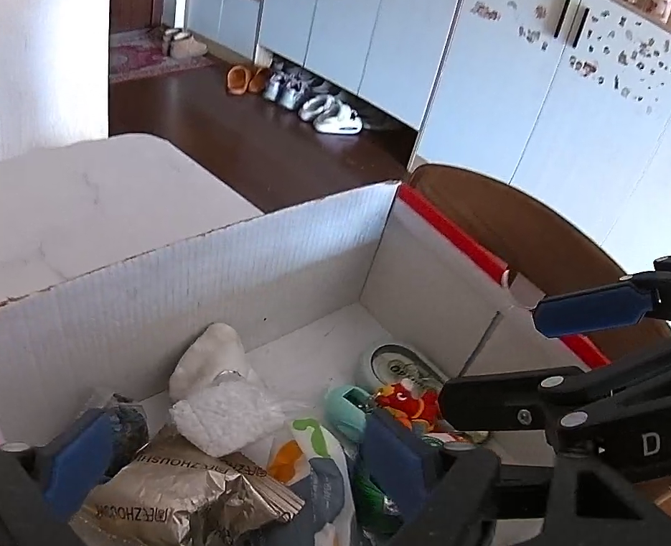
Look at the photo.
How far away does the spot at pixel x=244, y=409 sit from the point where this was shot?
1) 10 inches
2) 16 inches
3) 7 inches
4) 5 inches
1) 10 inches
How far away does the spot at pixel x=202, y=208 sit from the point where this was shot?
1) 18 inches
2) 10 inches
1) 18 inches
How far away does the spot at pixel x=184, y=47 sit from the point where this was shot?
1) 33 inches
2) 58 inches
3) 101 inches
3) 101 inches
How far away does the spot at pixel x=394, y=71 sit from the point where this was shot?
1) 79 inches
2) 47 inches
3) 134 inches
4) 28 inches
1) 79 inches
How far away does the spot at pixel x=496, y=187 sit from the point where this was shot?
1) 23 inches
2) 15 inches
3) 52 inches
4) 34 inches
1) 23 inches
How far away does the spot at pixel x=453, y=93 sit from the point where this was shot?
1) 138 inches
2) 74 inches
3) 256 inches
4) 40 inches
2) 74 inches
